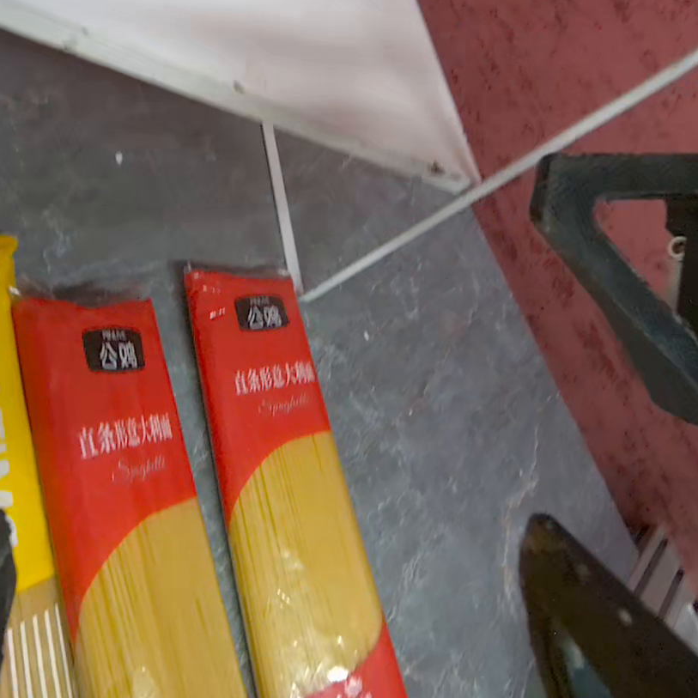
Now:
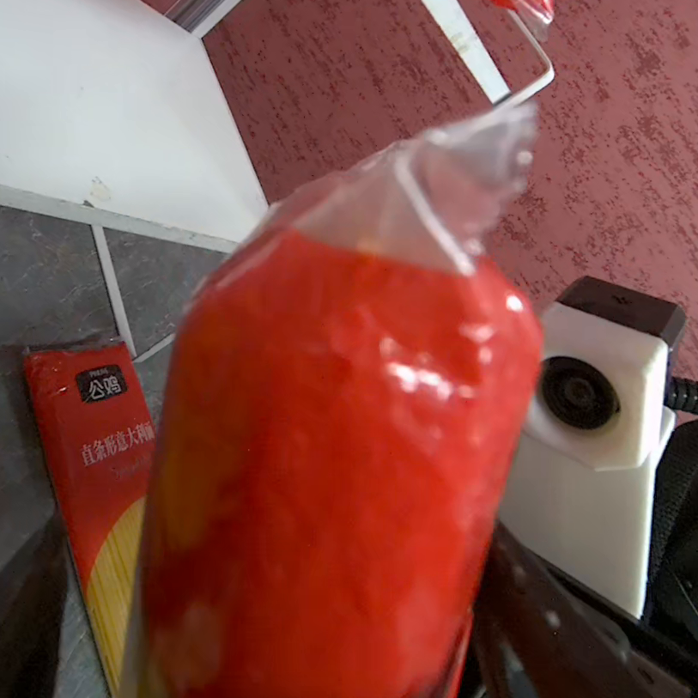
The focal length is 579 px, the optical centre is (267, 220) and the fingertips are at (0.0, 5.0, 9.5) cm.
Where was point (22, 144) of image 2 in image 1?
[173, 22]
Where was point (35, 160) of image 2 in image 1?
[188, 42]
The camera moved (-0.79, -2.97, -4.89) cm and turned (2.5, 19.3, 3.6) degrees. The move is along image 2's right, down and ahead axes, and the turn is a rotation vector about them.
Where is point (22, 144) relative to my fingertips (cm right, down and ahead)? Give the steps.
Match in image 1: (173, 22)
Lens distortion: small
Without the rotation = (173, 22) rotated by (-2.5, -19.3, -3.6) degrees = (-58, 41)
Parallax in y = 41 − 144 = -103 px
Pixels from centre = 41 − 220 = -179 px
Depth = (focal length × move down − pixels from centre × move ahead) ÷ parallax = (579 × (-2.97) − (-179) × (-4.89)) ÷ (-103) = (-1719.63 − 875.31) ÷ (-103) = -2594.94 ÷ (-103) = 25.2 cm
Right of the camera ≈ -10.7 cm
Down from the camera ≈ -3.1 cm
From the fingertips = (right, down, depth) − fingertips = (-10.7, -3.1, 25.2) − (0.0, 5.0, 9.5) = (-10.7, -8.1, 15.7) cm
Would the fingertips close on that exact spot? no
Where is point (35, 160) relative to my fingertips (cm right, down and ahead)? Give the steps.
Match in image 1: (188, 42)
Lens distortion: small
Without the rotation = (188, 42) rotated by (-2.5, -19.3, -3.6) degrees = (-38, 63)
Parallax in y = 63 − 160 = -97 px
Pixels from centre = 63 − 220 = -157 px
Depth = (focal length × move down − pixels from centre × move ahead) ÷ parallax = (579 × (-2.97) − (-157) × (-4.89)) ÷ (-97) = (-1719.63 − 767.73) ÷ (-97) = -2487.36 ÷ (-97) = 25.6 cm
Right of the camera ≈ -10.3 cm
Down from the camera ≈ -2.5 cm
From the fingertips = (right, down, depth) − fingertips = (-10.3, -2.5, 25.6) − (0.0, 5.0, 9.5) = (-10.3, -7.5, 16.1) cm
Would the fingertips close on that exact spot? no
